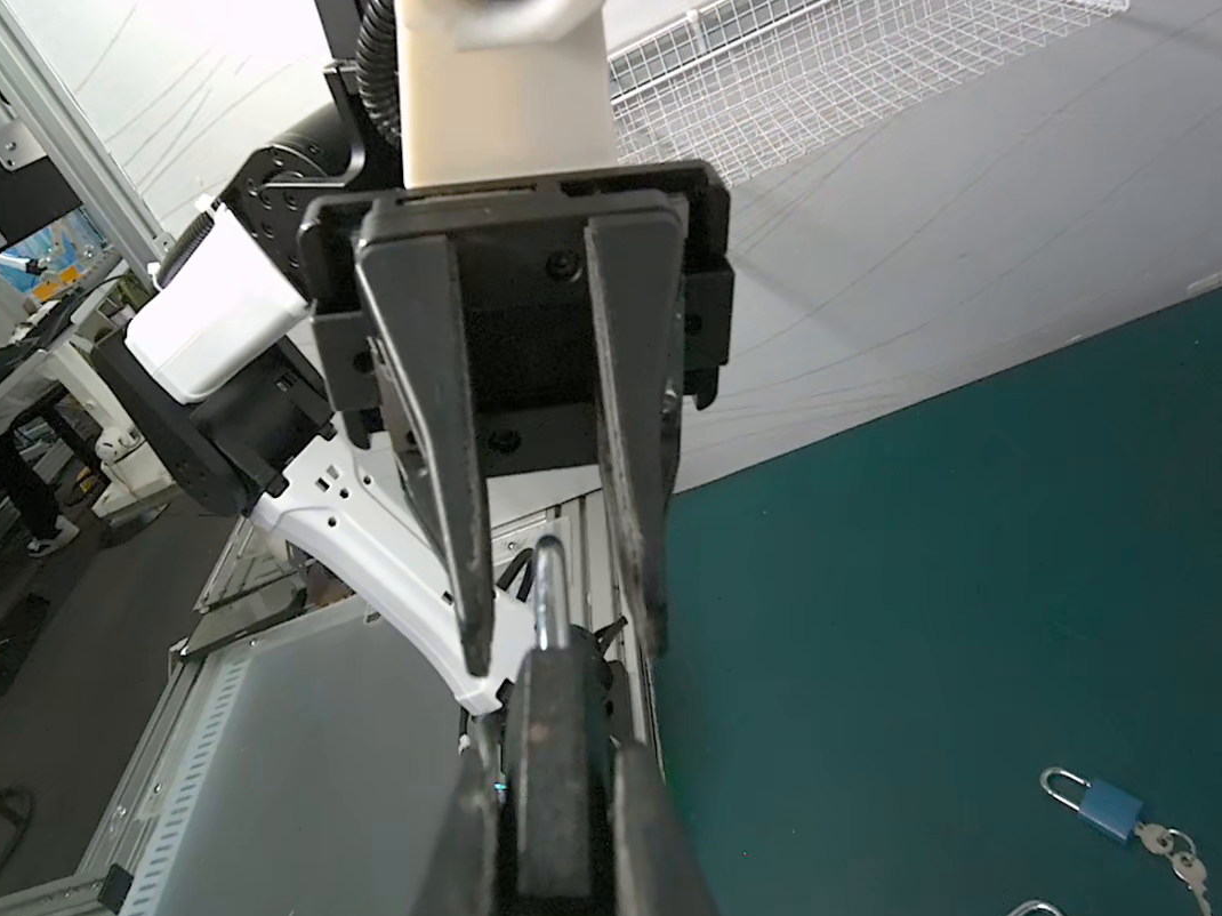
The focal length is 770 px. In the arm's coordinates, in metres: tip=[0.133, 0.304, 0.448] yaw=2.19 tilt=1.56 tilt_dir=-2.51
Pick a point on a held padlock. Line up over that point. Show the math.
Held padlock: pixel (551, 793)
Spot straight below the gripper: (551, 791)
Offset right in the image ≈ 0.004 m
Offset up in the image ≈ -0.005 m
Image right, in the arm's axes = (cos(yaw), sin(yaw)) = (cos(2.19), sin(2.19)) = (-0.580, 0.814)
Image up, in the arm's axes = (-sin(yaw), cos(yaw)) = (-0.814, -0.580)
Move = offset right × image right + offset up × image up = 0.004 × (-0.580, 0.814) + (-0.005) × (-0.814, -0.580) = (0.002, 0.006) m
New position = tip + move = (0.133, 0.304) + (0.002, 0.006) = (0.135, 0.310) m
Length of the move = √(0.002² + 0.006²) = 0.006 m
Already lined up (within 0.02 m)? 0.006 < 0.02, so yes
